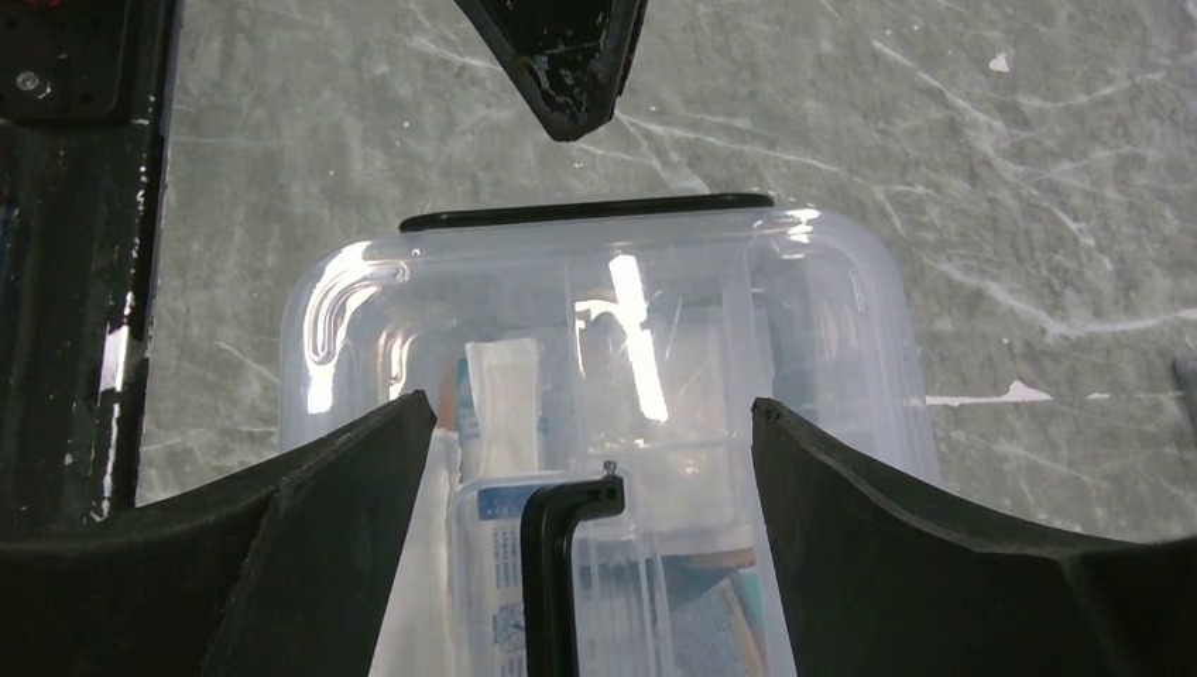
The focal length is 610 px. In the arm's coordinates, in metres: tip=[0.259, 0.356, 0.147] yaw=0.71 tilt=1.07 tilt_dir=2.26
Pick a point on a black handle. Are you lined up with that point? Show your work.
Black handle: at (570, 504)
Going straight down, the gripper lands at: (586, 416)
Offset right in the image ≈ -0.003 m
Offset up in the image ≈ -0.021 m
Image right, in the arm's axes = (cos(yaw), sin(yaw)) = (cos(0.71), sin(0.71)) = (0.758, 0.652)
Image up, in the arm's axes = (-sin(yaw), cos(yaw)) = (-0.652, 0.758)
Move = offset right · image right + offset up · image up = -0.003 · (0.758, 0.652) + (-0.021) · (-0.652, 0.758) = (0.011, -0.018) m
New position = tip + move = (0.259, 0.356) + (0.011, -0.018) = (0.270, 0.338) m
Distance to move = √(0.011² + (-0.018)²) = 0.021 m
Lined up (within 0.02 m)? 0.021 ≥ 0.02, so no
